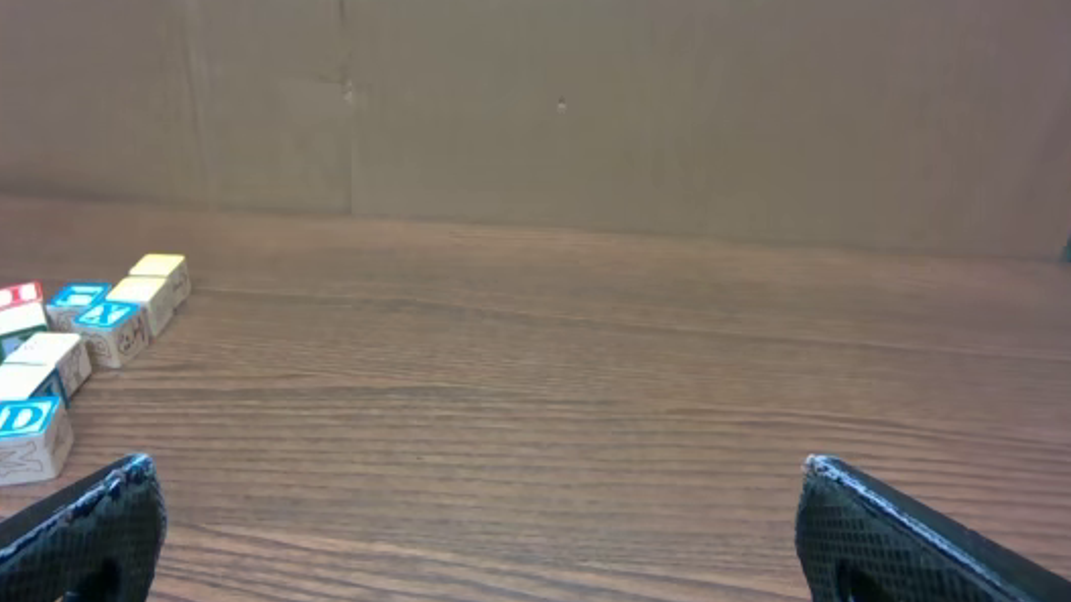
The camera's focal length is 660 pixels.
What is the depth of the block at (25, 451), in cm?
33.0
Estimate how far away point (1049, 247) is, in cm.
59.5
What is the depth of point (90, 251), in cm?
56.2
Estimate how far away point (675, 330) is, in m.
0.47
